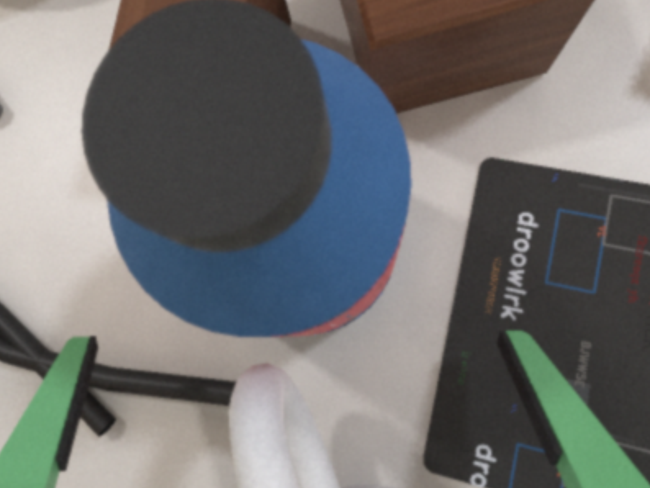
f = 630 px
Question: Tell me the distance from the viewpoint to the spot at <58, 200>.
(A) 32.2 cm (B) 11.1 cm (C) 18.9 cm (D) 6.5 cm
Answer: (C) 18.9 cm

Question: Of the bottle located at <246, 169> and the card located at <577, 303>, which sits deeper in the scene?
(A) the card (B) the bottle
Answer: (A) the card

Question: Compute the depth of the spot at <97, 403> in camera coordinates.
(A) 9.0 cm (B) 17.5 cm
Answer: (B) 17.5 cm

